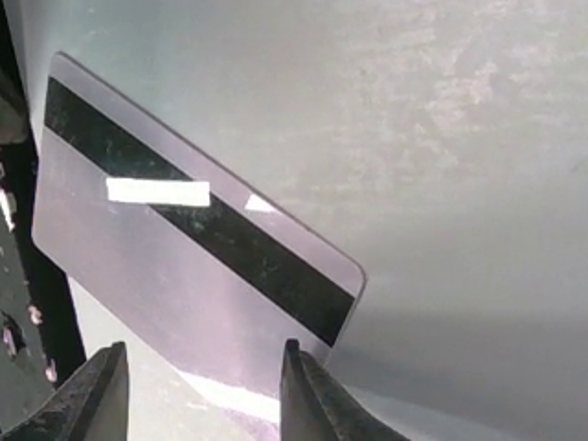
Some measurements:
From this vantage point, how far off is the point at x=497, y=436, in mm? 132 mm
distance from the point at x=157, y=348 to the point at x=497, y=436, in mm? 81 mm
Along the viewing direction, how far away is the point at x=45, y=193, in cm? 18.8 cm
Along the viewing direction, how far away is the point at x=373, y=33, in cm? 12.3 cm
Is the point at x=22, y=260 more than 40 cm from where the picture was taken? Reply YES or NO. NO
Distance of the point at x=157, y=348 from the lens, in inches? 7.1 in
